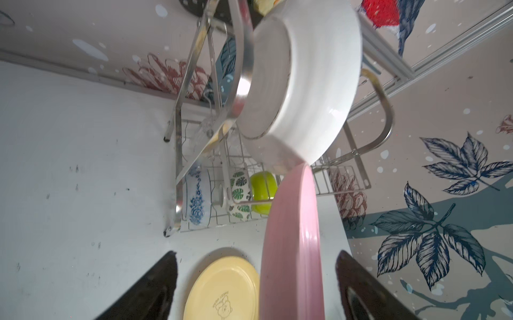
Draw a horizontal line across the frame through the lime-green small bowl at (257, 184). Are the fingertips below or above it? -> Below.
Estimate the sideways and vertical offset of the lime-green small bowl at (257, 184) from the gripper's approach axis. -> Right by 0.010 m, down by 0.175 m.
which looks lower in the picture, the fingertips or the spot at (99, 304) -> The spot at (99, 304).
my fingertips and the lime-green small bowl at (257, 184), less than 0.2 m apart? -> No.
